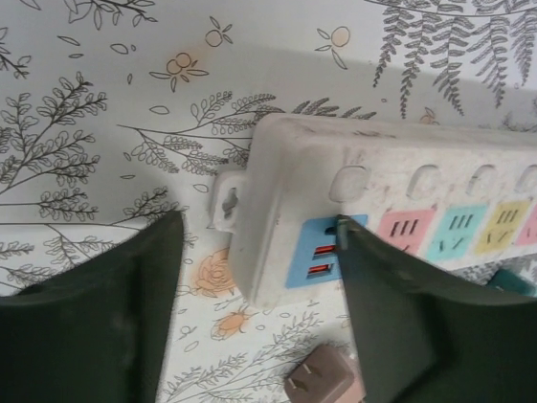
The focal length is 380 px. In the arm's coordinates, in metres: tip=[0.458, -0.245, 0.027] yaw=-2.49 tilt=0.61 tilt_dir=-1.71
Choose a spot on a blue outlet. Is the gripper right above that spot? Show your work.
Blue outlet: pixel (321, 250)
Where the gripper would land: (257, 221)
Error right in the picture ~ 0.022 m
Error up in the picture ~ -0.013 m
Picture right, in the arm's axes = (cos(yaw), sin(yaw)) = (cos(-2.49), sin(-2.49)) = (-0.795, -0.606)
Picture up, in the arm's axes = (-sin(yaw), cos(yaw)) = (0.606, -0.795)
Move = error right * picture right + error up * picture up = 0.022 * (-0.795, -0.606) + (-0.013) * (0.606, -0.795) = (-0.025, -0.003) m
Target = tip + move = (0.458, -0.245) + (-0.025, -0.003) = (0.433, -0.248) m
Distance to move = sqrt((-0.025)**2 + (-0.003)**2) = 0.025 m
Lined up (within 0.02 m)? 0.025 >= 0.02, so no
